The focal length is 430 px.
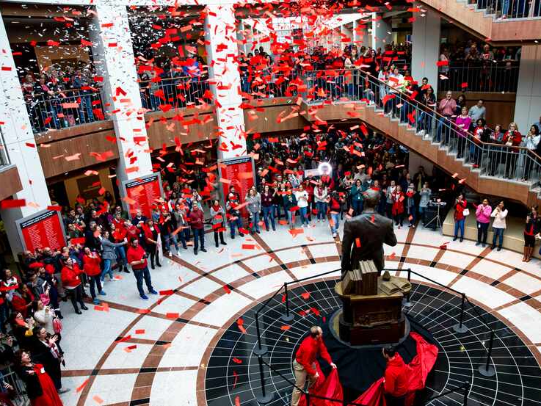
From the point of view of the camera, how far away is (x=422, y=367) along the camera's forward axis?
6.40m

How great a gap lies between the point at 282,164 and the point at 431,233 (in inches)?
247

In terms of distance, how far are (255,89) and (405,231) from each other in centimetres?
634

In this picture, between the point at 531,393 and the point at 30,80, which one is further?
the point at 30,80

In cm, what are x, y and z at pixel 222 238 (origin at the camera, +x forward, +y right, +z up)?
(1223, -134, -101)

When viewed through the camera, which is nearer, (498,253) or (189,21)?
(498,253)

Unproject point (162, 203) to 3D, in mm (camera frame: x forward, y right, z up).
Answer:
(12247, -3025, -20)

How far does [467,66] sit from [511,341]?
9.01 metres

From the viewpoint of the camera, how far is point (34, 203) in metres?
10.3

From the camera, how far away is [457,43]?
1538 centimetres

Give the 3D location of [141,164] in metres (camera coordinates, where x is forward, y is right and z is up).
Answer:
(12.20, -3.61, 1.09)

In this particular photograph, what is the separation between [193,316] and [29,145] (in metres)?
5.42

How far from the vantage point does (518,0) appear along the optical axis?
9687 millimetres

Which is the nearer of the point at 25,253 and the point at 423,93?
the point at 25,253

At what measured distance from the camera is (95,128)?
37.8ft

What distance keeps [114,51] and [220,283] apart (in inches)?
254

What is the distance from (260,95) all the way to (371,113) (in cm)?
353

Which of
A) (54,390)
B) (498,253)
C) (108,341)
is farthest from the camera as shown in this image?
(498,253)

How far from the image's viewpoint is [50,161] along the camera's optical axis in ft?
35.3

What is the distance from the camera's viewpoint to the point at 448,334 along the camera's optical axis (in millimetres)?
7576

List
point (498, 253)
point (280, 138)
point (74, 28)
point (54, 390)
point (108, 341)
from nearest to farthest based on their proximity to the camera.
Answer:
point (54, 390), point (108, 341), point (498, 253), point (74, 28), point (280, 138)

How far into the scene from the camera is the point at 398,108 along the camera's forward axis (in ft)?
39.2

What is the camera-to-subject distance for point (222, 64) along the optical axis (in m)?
12.7
